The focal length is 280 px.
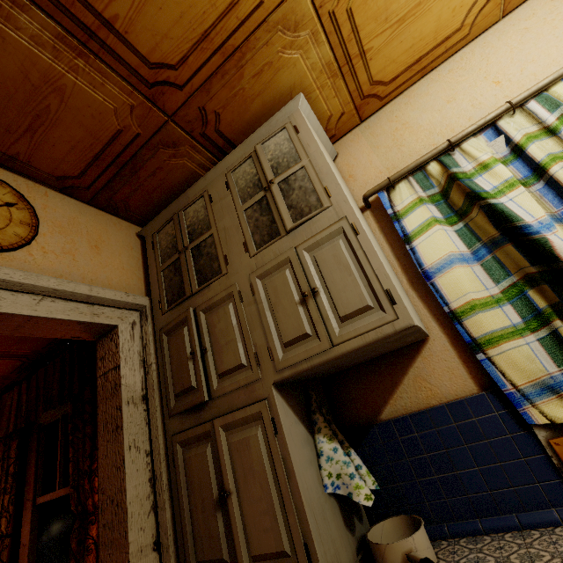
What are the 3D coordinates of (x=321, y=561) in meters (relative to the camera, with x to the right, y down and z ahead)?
(0.13, 0.92, 0.93)

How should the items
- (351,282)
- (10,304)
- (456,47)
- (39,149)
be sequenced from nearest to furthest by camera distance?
(351,282) → (10,304) → (39,149) → (456,47)

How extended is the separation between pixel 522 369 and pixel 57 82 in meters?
2.24

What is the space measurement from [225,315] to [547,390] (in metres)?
1.33

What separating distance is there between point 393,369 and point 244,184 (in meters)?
1.25

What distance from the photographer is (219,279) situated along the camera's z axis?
58.2 inches

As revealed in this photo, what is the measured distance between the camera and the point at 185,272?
161cm

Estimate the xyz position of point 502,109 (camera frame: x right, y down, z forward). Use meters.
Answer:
(1.03, -0.80, 1.31)

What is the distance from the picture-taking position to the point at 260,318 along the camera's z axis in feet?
4.20

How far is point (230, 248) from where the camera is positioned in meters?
1.49

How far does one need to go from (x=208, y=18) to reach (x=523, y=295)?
5.74 ft

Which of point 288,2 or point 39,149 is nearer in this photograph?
point 288,2

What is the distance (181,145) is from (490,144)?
1.62 metres

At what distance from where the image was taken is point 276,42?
1.32m

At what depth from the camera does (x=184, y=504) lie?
1.25 meters

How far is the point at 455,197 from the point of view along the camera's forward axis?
1384 mm

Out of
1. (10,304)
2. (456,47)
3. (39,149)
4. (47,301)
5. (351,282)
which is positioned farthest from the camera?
(456,47)

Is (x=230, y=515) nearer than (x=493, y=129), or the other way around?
(x=230, y=515)

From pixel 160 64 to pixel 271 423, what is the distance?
1.62 metres

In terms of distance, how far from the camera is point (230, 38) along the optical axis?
1254 millimetres

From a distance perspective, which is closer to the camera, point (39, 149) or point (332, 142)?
point (39, 149)

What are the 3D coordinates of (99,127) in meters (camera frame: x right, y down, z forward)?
(-0.91, -0.77, 1.41)

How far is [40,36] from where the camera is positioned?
1075 mm
